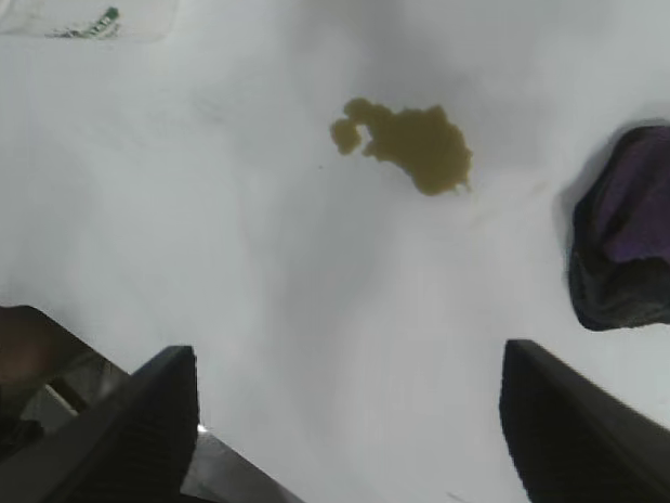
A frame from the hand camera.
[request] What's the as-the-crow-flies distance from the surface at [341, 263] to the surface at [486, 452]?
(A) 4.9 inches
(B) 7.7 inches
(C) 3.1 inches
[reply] A
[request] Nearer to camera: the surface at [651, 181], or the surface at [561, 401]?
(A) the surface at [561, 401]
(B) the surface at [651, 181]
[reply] A
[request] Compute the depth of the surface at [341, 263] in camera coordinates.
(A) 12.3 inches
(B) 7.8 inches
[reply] A
